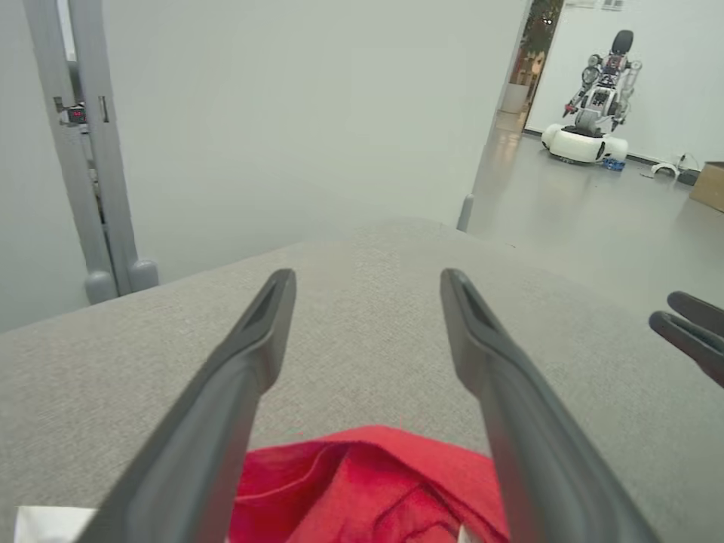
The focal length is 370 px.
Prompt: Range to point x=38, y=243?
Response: 492 mm.

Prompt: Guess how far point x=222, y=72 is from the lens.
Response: Looks like 561 mm.

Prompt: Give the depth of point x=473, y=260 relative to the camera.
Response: Around 515 mm.

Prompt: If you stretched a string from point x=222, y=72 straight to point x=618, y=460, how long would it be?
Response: I get 675 mm.

